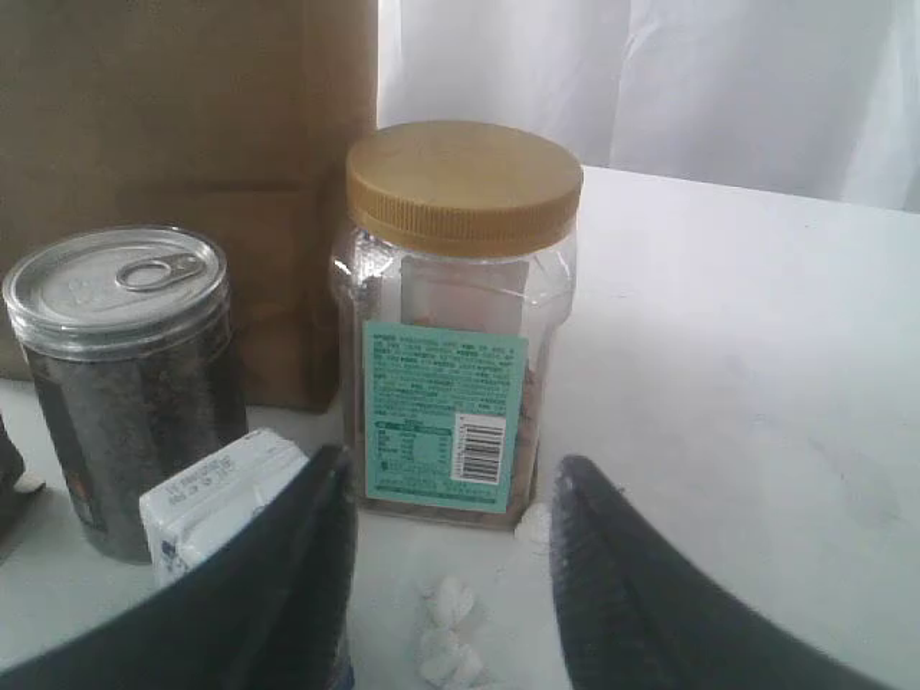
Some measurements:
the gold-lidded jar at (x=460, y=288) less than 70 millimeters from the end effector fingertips nope
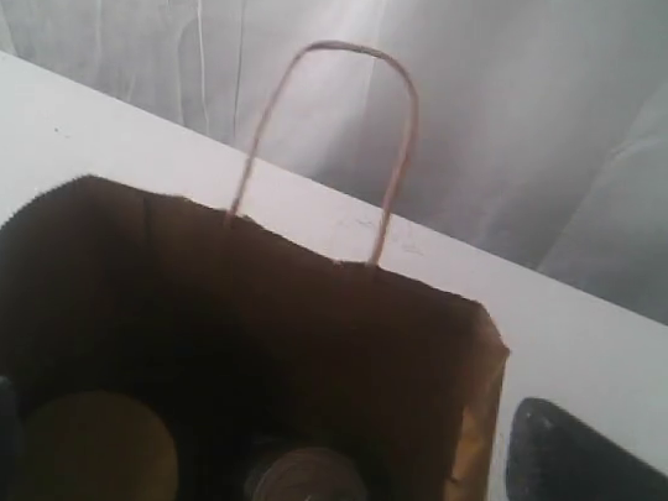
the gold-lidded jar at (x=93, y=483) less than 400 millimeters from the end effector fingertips yep
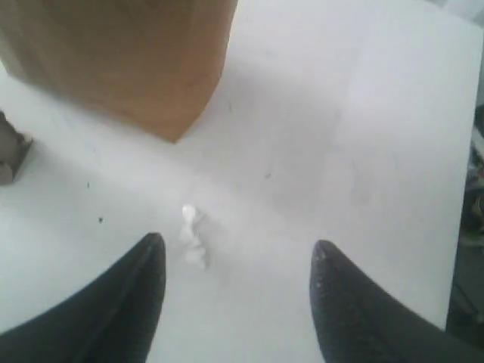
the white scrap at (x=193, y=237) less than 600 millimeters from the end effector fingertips yep
